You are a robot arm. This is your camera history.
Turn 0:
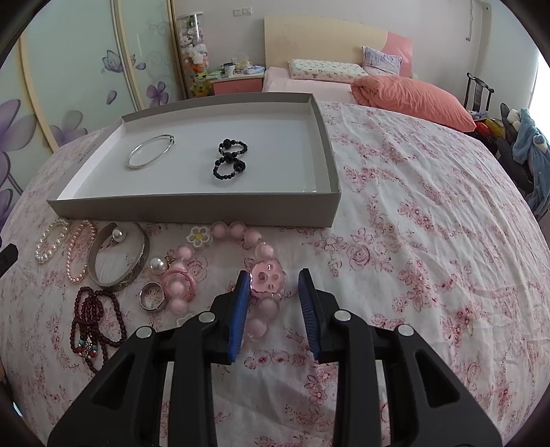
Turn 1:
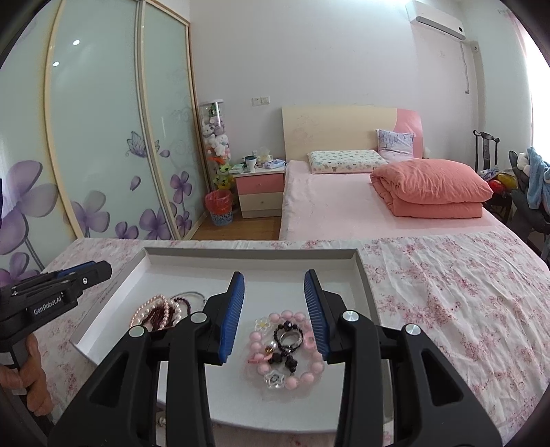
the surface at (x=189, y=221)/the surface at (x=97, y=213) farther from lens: The surface at (x=189, y=221).
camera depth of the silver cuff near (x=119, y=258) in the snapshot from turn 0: 0.138 m.
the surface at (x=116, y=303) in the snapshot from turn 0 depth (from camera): 0.113 m.
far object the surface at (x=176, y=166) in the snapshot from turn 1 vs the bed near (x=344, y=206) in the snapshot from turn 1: The surface at (x=176, y=166) in the snapshot from turn 1.
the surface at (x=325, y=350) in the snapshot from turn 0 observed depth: 0.063 m.
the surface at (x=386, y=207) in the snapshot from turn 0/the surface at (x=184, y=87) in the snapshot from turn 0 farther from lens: The surface at (x=184, y=87) in the snapshot from turn 0.
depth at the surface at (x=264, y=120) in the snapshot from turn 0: 0.259 m.
